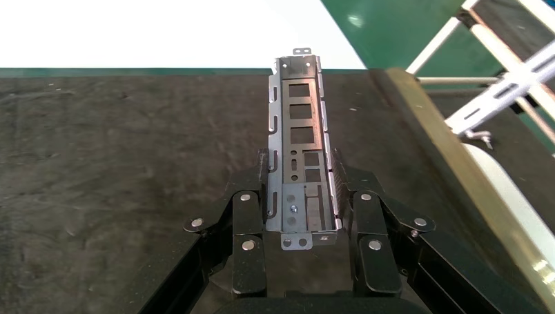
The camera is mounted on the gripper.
[request] Tell me the distance from the viewpoint to the surface at (201, 111).
A) 13.8 cm
B) 24.1 cm
[reply] B
[request] distance from camera to the surface at (423, 232)?
A) 10.2 cm
B) 19.7 cm
C) 38.1 cm
D) 73.7 cm
[reply] A
[request] Which one is closer up, the surface at (539, 268) or the surface at (309, 84)?
A) the surface at (309, 84)
B) the surface at (539, 268)
[reply] A
[request] How far is the surface at (92, 71) from me, looking through this camera?
A) 32.1 cm
B) 16.1 cm
C) 22.8 cm
D) 45.3 cm
[reply] C
[request] Given 40 cm, is the surface at (213, 85) nearer the camera than that?
A) Yes
B) No
[reply] A
[request] The surface at (535, 158) — depth?
A) 339.4 cm
B) 72.7 cm
C) 203.1 cm
D) 121.5 cm
[reply] D
